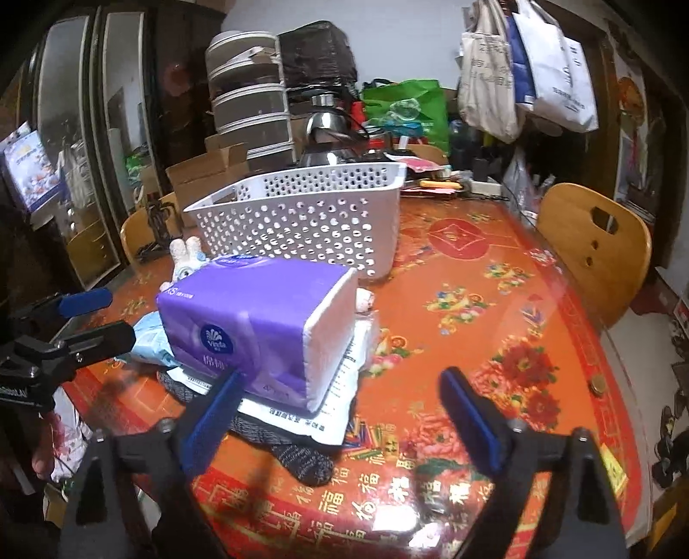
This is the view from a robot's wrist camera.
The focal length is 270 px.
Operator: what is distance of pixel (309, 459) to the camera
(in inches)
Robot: about 5.9 inches
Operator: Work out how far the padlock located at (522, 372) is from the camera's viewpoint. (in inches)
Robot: no padlock visible
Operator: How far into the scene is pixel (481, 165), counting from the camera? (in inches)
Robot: about 24.0 inches
